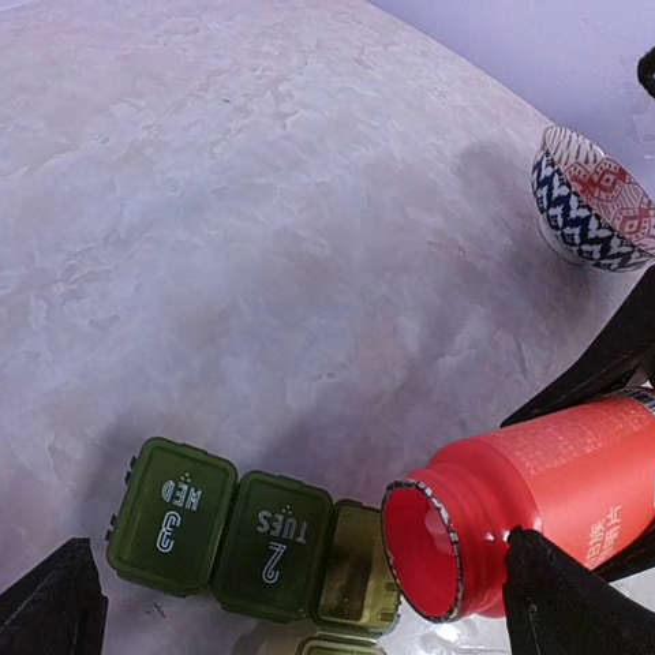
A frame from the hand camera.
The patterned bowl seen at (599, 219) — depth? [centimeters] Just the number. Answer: 22.9
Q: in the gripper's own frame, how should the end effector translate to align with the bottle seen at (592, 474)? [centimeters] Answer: right: 7.4 / up: 0.9
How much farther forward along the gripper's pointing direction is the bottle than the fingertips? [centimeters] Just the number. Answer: 1.3
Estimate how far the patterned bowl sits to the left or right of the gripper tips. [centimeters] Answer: right: 17.0
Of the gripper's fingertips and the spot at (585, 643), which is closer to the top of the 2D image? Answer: the gripper's fingertips
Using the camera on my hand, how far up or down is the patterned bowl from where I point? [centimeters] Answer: up: 4.1
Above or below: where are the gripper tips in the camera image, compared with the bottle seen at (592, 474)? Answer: below
